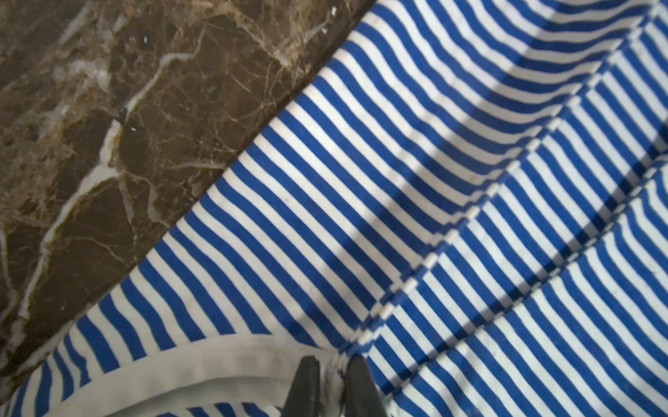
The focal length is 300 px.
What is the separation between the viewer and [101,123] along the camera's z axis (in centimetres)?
13.0

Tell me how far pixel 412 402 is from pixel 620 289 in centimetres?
9.6

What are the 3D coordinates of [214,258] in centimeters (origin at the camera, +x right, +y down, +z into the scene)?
(-5.0, 2.0, 12.6)

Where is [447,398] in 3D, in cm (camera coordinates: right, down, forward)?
(4.8, 7.5, 12.8)

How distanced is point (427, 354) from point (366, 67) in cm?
11.6

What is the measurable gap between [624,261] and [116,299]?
0.210 metres

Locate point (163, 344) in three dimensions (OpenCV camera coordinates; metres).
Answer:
(-0.071, 0.052, 0.125)

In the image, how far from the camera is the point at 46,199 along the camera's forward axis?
5.12 inches

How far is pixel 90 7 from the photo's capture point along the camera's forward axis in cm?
12.9

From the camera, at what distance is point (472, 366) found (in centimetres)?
12.6

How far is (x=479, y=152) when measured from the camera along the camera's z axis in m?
0.126

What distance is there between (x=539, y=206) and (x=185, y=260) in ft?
0.492

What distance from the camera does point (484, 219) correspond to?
0.411 feet

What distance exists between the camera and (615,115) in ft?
0.403

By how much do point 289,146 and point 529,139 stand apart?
9.9 centimetres

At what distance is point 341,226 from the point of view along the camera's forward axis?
0.128 m

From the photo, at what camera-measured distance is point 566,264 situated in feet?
0.409
